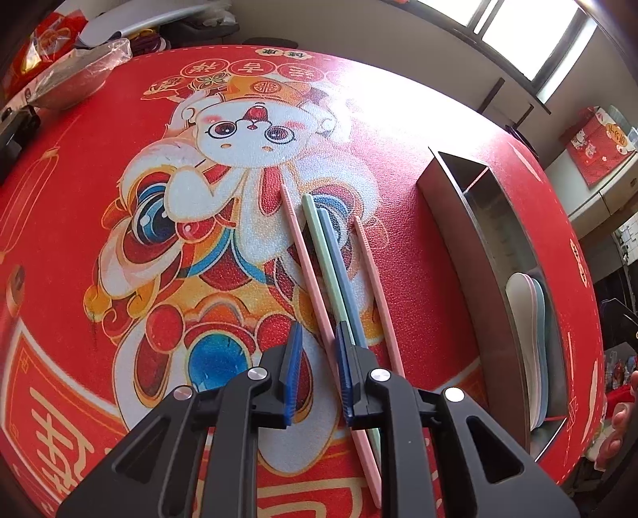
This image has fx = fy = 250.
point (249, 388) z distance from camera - 0.069 meters
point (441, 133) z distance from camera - 0.283 meters
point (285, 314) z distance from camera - 0.133 meters
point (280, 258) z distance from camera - 0.147 meters
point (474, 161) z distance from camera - 0.193 meters
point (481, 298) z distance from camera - 0.149 meters
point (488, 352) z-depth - 0.140 meters
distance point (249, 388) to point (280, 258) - 0.089 meters
